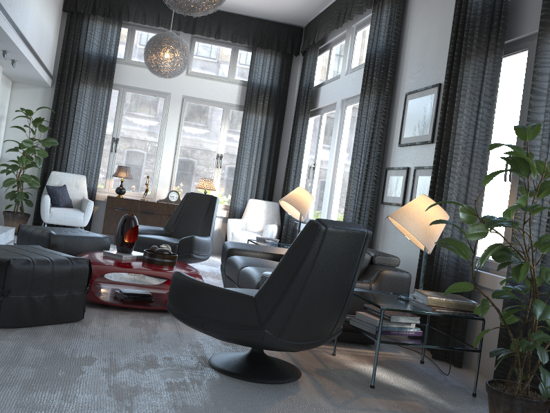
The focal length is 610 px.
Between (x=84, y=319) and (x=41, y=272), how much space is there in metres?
0.48

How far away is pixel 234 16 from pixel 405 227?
561 cm

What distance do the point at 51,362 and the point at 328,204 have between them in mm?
4518

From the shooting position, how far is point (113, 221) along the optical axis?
7.64m

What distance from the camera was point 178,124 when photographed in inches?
325

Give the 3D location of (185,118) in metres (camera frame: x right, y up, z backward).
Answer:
(-1.22, 1.20, -8.30)

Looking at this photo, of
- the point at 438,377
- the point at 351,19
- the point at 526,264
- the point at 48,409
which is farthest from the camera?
the point at 351,19

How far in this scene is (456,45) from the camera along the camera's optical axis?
172 inches

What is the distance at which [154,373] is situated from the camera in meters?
2.82

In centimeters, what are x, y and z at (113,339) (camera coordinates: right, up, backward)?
(-87, -72, -332)

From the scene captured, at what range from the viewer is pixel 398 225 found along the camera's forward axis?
3744mm

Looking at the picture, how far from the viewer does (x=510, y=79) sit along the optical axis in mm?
3954

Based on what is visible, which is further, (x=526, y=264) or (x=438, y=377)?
(x=438, y=377)

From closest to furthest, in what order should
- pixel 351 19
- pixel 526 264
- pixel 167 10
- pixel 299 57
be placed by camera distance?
pixel 526 264 < pixel 351 19 < pixel 167 10 < pixel 299 57

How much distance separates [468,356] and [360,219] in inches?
75.2

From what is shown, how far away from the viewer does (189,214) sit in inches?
241

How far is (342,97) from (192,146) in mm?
2428

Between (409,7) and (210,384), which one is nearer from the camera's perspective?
(210,384)

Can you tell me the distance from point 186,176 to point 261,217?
1169mm

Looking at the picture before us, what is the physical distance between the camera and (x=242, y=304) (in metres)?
2.80

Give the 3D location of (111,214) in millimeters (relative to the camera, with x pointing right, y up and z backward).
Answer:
(-2053, -104, -7626)

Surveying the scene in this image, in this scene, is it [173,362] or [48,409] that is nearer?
[48,409]

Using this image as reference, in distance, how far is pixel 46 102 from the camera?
7832 mm
